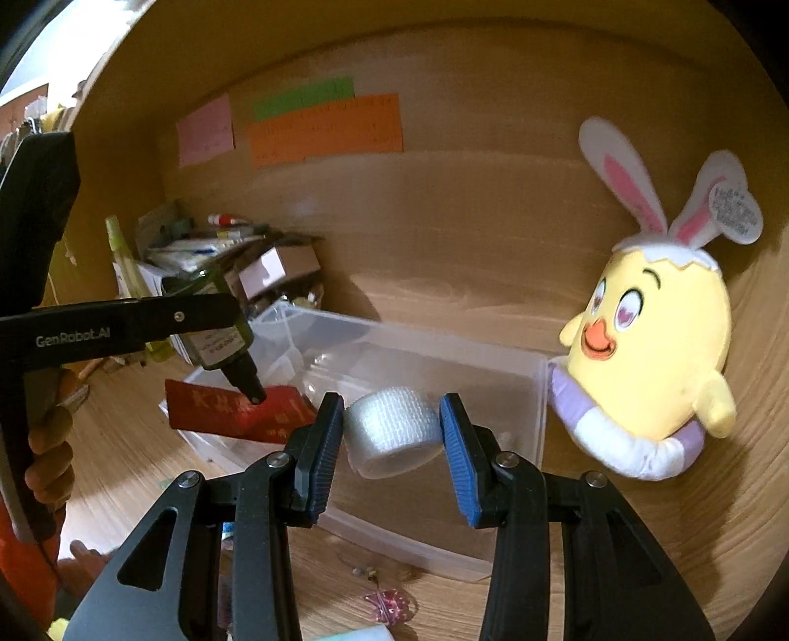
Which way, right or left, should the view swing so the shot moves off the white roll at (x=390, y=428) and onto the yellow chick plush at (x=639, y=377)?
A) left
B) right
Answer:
B
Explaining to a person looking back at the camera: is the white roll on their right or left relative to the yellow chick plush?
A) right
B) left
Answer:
A
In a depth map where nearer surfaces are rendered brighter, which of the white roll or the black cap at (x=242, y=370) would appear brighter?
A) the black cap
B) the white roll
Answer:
B
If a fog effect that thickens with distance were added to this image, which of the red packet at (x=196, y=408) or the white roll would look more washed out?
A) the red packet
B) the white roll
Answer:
A
